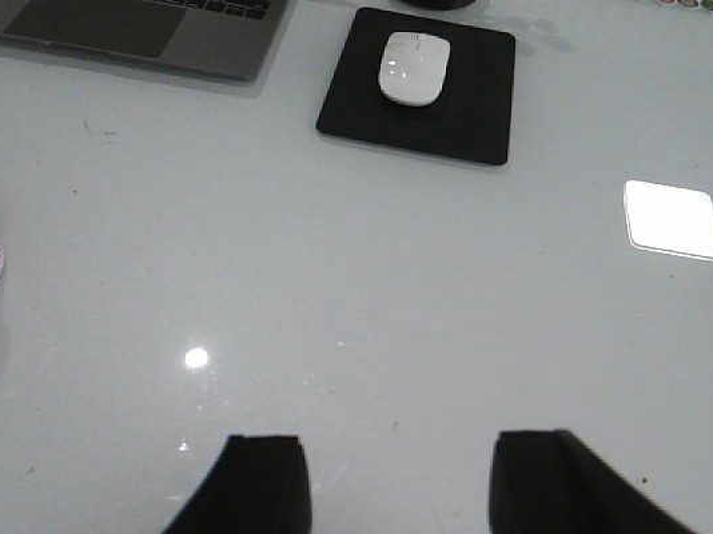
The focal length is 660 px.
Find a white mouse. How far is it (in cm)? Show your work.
Position in the image: (413, 66)
Edge pixels: (382, 62), (445, 75)
Size in pixels = sqrt((445 - 382)^2 + (75 - 62)^2) = 64 px
Real size: about 5.7 cm
Distance from the camera = focal length * real size / size in pixels = 660 * 5.7 / 64 = 58.8 cm
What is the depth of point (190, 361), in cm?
40.8
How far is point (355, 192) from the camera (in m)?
0.513
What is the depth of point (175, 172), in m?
0.506
